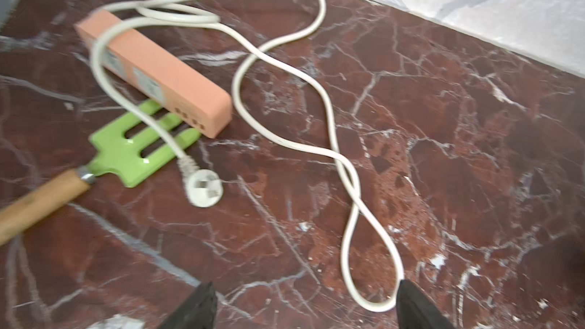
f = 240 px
if the hand moves 3 inches straight ahead, does it still fall short of the green slotted spatula at x=135, y=153
True or false? Answer: True
if the hand moves 10 inches straight ahead, does it still fall short of the pink power strip at x=154, y=67
True or false? Answer: False
if the hand moves 3 inches straight ahead, does it still fall short of the round plug at x=203, y=188
True or false? Answer: True
Align with the green slotted spatula at x=135, y=153: left or right? Answer: left
gripper has to go left to reach the round plug at x=203, y=188? True or false? Answer: True
